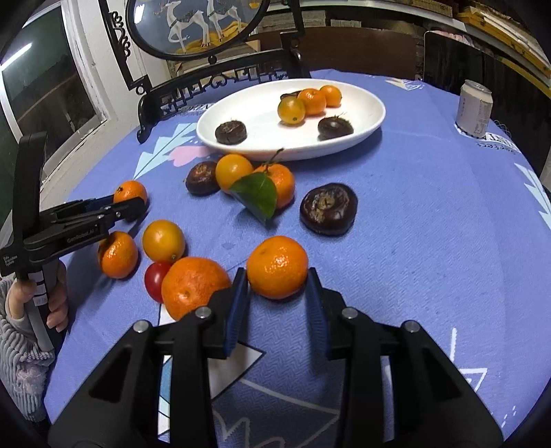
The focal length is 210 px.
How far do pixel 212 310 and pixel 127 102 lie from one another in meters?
1.46

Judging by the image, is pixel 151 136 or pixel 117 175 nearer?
pixel 117 175

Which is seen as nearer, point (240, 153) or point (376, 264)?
point (376, 264)

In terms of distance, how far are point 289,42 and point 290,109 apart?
9.83 inches

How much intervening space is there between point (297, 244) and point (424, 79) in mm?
1099

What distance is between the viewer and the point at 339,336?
0.07 meters

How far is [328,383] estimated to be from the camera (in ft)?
0.30

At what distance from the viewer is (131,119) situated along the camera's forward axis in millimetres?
1005

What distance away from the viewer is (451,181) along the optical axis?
166 millimetres

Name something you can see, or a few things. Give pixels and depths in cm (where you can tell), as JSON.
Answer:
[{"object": "cherry tomato", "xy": [156, 280], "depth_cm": 12.7}, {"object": "leafy tangerine", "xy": [281, 184], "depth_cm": 16.2}, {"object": "large tangerine", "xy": [193, 286], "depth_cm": 10.6}, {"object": "can", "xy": [474, 109]}]

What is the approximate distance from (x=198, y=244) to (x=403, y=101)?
0.41 metres

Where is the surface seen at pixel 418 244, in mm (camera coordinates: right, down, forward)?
(110, 20, 135)

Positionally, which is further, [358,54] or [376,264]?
[358,54]

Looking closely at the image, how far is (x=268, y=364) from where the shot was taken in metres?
0.10

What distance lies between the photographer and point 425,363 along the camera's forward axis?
1.79 inches

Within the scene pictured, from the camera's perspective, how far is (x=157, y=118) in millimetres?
405

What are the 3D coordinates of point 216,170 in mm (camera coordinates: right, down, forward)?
(-55, -45, 187)

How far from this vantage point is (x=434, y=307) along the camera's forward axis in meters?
0.10
